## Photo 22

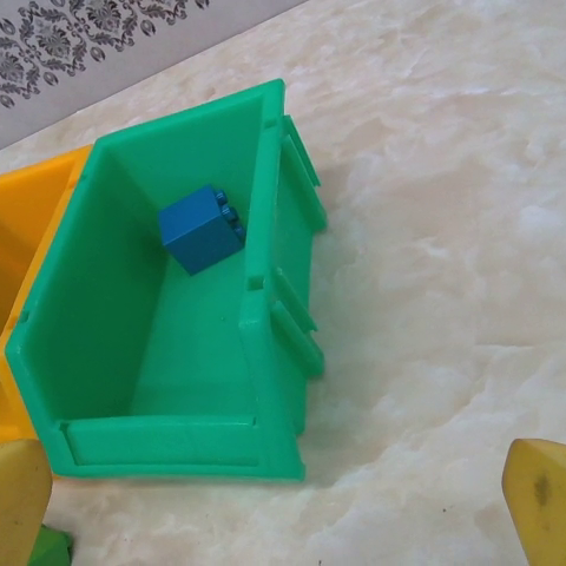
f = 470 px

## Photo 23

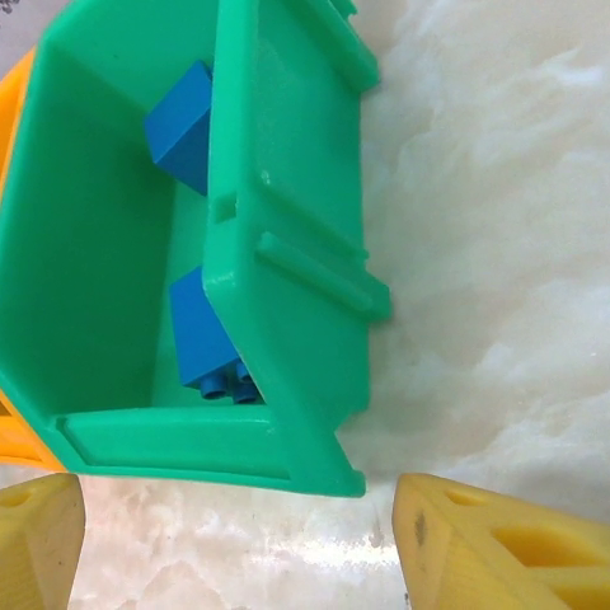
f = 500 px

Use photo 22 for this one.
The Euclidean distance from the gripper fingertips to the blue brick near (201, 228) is 19.1 centimeters.
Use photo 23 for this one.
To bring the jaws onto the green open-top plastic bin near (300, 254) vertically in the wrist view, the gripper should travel 3.5 centimeters up.
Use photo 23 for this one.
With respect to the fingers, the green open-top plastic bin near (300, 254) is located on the right.
